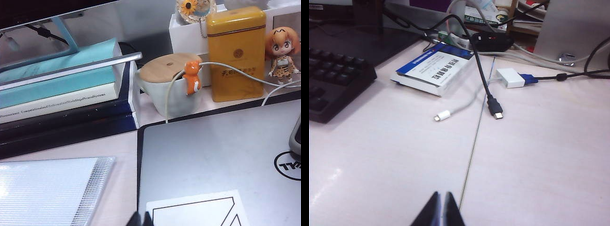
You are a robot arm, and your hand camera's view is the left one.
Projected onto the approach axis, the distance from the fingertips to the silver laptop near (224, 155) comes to 14.8 cm.
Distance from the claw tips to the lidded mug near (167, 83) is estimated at 26.9 cm.
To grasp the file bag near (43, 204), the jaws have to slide left.
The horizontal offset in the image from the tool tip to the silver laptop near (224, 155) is 7.3 cm right.
